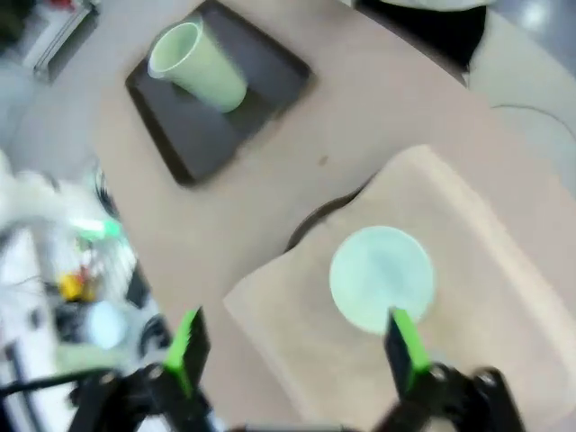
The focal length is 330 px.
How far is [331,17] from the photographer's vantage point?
1.585 ft

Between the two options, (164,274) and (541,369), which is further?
(164,274)

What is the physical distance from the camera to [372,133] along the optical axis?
0.43 m

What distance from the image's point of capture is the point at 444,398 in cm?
8.2

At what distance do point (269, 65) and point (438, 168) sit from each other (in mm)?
319

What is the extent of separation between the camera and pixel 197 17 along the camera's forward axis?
1.972 feet

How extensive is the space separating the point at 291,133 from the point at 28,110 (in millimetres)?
3936

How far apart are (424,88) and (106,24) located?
3199mm

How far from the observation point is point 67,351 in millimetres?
576

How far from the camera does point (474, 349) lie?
329mm

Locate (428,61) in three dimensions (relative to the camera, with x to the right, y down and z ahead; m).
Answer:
(0.201, -0.239, 0.413)

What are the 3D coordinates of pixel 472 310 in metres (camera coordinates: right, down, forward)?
(0.213, 0.102, 0.338)

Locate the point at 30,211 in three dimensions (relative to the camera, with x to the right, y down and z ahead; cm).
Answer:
(-59.2, -2.6, 56.9)

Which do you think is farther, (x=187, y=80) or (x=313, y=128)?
(x=313, y=128)

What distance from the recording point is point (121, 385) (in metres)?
0.08

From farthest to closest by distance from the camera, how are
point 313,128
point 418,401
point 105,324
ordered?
point 105,324 > point 313,128 > point 418,401

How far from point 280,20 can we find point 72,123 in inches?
97.14

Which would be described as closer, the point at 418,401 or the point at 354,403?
the point at 418,401

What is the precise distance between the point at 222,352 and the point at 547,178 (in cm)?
51.6

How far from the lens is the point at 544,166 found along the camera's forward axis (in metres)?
0.33

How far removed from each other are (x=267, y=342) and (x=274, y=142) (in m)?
0.29

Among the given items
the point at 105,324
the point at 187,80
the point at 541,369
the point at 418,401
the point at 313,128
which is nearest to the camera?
the point at 418,401

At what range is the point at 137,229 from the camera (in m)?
0.55
